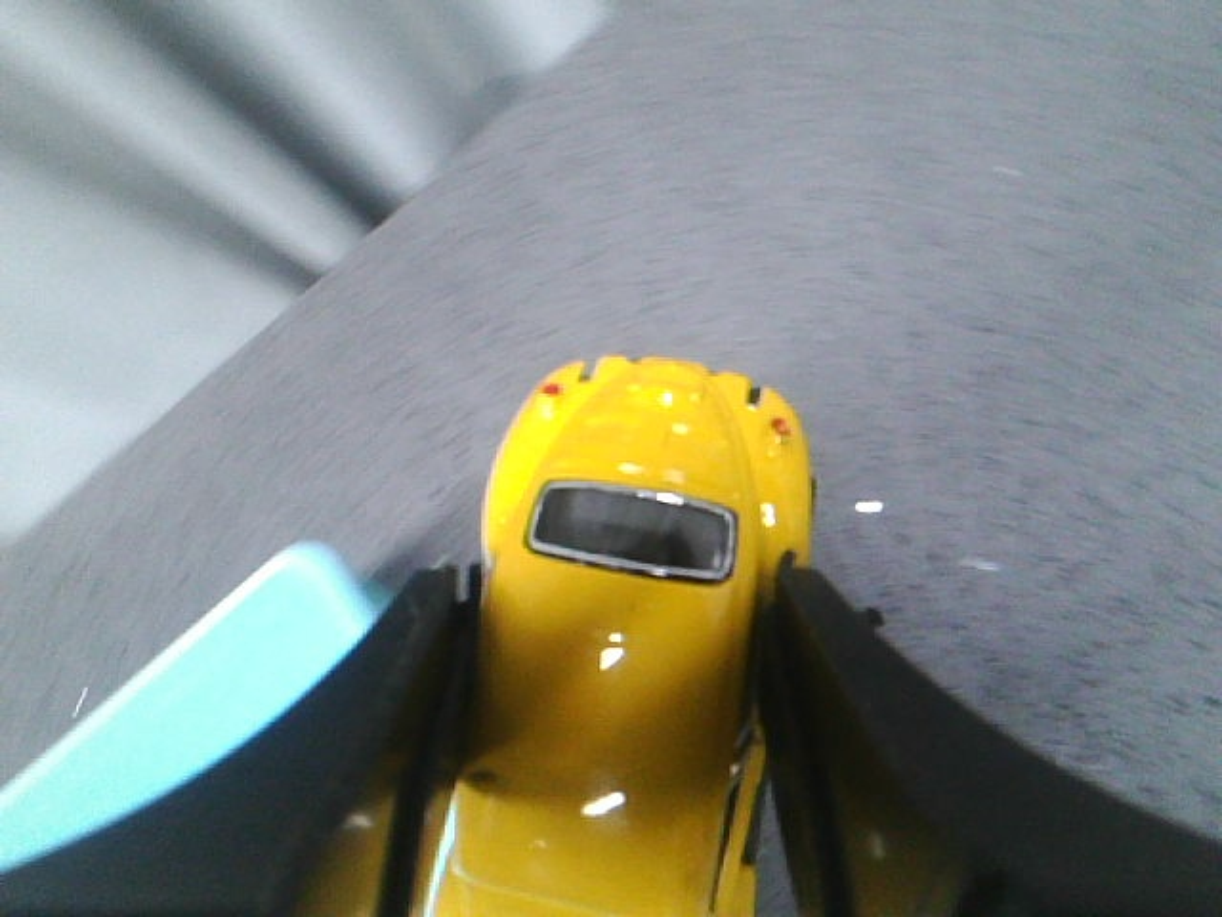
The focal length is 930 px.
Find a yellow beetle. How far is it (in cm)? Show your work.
Location: (652, 497)
Opposite edges: (481, 626), (747, 668)
Size in the image = √((747 - 481)² + (668 - 626)²) = 269 px
True size ≈ 3.2 cm
Depth = focal length × true size / size in the image = 930 × 3.2 / 269 = 11.1 cm
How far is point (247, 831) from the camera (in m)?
0.07
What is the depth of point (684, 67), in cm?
42.0
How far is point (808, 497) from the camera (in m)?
0.13
